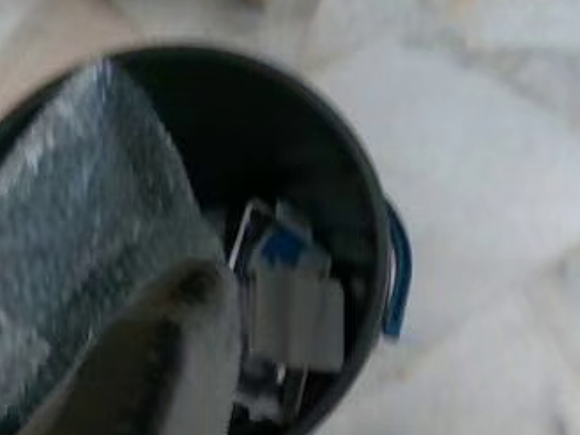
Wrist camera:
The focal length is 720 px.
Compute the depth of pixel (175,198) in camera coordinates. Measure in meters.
about 0.522 meters

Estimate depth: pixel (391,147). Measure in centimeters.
about 70.7 centimeters

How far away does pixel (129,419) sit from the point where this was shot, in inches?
about 2.4 inches

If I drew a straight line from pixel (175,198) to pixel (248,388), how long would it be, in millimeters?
about 156 millimeters

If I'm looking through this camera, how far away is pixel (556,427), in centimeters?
about 62.1 centimeters

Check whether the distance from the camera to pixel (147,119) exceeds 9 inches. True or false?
true

